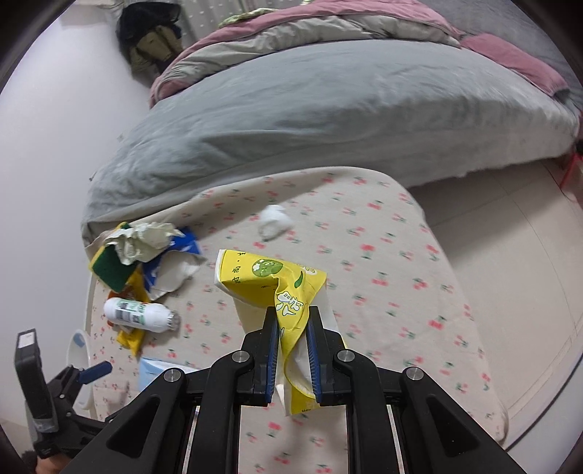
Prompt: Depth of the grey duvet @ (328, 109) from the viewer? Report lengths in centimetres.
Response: Around 25.8 cm.

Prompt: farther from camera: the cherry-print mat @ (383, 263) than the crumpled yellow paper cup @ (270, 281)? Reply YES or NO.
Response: YES

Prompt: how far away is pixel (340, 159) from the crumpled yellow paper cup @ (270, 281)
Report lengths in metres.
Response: That's roughly 0.252 m.

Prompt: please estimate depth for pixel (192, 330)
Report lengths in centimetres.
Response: 24.7 cm or so.

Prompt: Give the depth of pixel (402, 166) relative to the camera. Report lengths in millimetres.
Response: Approximately 343 mm.

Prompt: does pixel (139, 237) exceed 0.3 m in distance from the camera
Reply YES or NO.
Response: NO

